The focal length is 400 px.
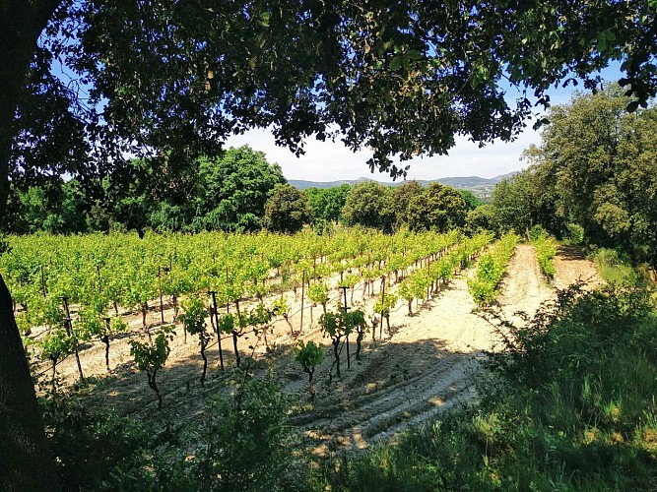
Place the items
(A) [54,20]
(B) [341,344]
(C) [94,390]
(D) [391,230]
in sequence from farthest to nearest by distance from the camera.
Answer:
(D) [391,230]
(B) [341,344]
(C) [94,390]
(A) [54,20]

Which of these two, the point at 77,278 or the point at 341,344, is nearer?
the point at 341,344

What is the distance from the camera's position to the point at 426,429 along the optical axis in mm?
4977

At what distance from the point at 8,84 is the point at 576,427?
5.37m

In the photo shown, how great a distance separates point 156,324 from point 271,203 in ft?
85.4

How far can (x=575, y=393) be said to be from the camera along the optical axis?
4574mm

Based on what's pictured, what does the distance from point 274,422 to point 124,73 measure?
382 centimetres

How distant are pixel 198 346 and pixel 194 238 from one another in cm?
1779

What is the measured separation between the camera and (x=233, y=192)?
3772 cm

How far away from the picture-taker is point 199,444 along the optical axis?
16.0 ft

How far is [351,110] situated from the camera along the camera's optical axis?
11.2ft

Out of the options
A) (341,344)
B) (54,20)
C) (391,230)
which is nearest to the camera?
(54,20)

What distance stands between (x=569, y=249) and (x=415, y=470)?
31.5 meters

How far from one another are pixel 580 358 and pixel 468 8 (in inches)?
182

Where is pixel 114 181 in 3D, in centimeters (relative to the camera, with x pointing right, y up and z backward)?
(-237, 72, -446)

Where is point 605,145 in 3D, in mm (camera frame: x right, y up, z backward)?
(13386, 4883, -19422)

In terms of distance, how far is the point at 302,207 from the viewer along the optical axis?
36.6 m

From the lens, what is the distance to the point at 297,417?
604 centimetres

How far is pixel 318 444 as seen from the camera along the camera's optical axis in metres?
5.20

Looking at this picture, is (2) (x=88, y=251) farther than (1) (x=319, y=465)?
Yes

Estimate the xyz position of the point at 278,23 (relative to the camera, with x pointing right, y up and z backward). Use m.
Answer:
(-0.31, 1.39, -2.51)

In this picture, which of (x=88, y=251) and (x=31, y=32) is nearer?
(x=31, y=32)

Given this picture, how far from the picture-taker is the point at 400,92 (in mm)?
3627
